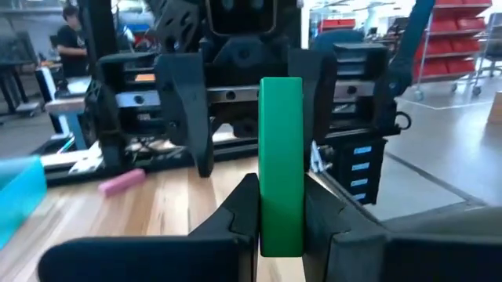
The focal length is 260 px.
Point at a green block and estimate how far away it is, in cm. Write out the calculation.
Position in the image: (281, 95)
Edge pixels: (279, 77), (283, 256)
Span in the image = √((283 - 279)² + (256 - 77)²) = 179 px
Actual span ≈ 6.1 cm
Depth = focal length × actual span / span in the image = 260 × 6.1 / 179 = 8.9 cm
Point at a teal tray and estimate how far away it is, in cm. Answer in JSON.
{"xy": [23, 185], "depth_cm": 39.0}
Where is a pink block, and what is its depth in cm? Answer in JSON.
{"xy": [133, 177], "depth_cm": 46.4}
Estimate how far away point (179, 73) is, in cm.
13.6
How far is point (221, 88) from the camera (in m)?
0.15
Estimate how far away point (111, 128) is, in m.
0.46
